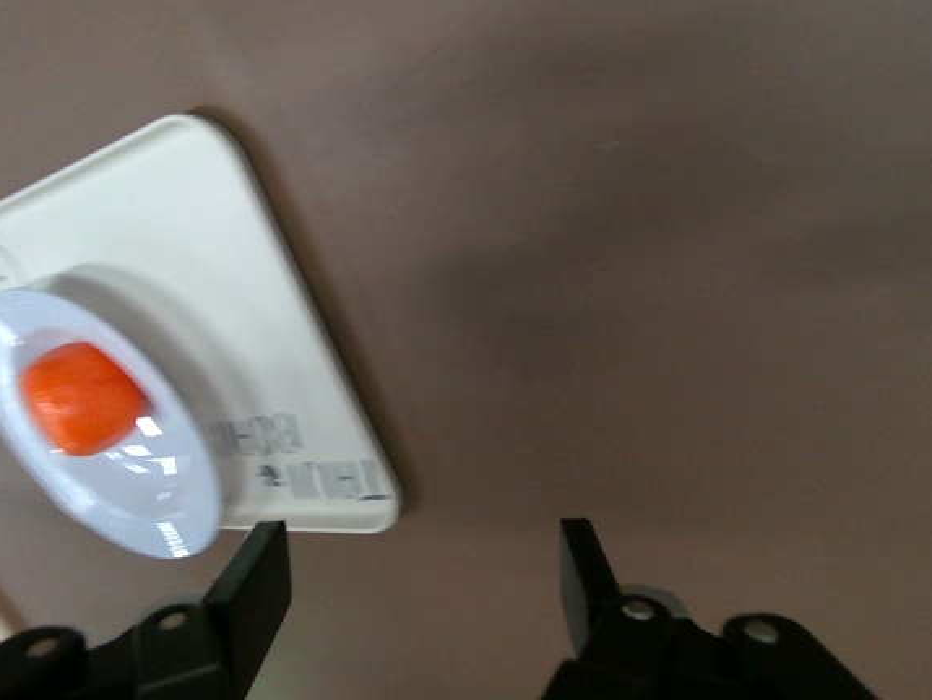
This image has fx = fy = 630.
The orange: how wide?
about 7.2 cm
